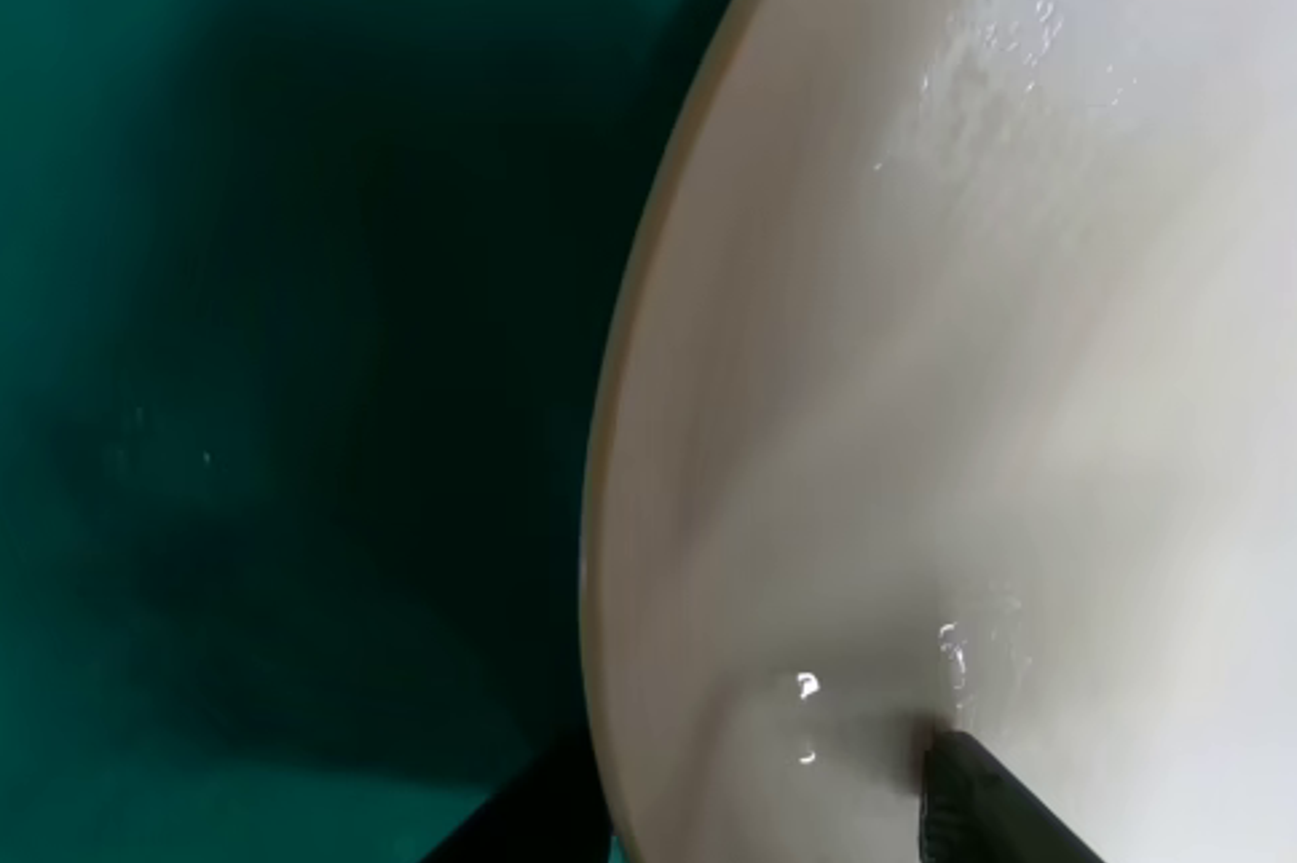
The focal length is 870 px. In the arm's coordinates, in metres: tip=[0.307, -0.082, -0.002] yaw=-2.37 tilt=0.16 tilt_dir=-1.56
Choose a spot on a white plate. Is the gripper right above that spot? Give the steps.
White plate: pixel (1105, 448)
Spot straight below the gripper: (760, 764)
Offset right in the picture ≈ 0.039 m
Offset up in the picture ≈ 0.033 m
Picture right, in the arm's axes = (cos(yaw), sin(yaw)) = (cos(-2.37), sin(-2.37)) = (-0.717, -0.697)
Picture up, in the arm's axes = (-sin(yaw), cos(yaw)) = (0.697, -0.717)
Move = offset right · picture right + offset up · picture up = 0.039 · (-0.717, -0.697) + 0.033 · (0.697, -0.717) = (-0.005, -0.051) m
New position = tip + move = (0.307, -0.082) + (-0.005, -0.051) = (0.302, -0.133) m
Distance to move = √((-0.005)² + (-0.051)²) = 0.051 m
Lined up (within 0.02 m)? 0.051 ≥ 0.02, so no
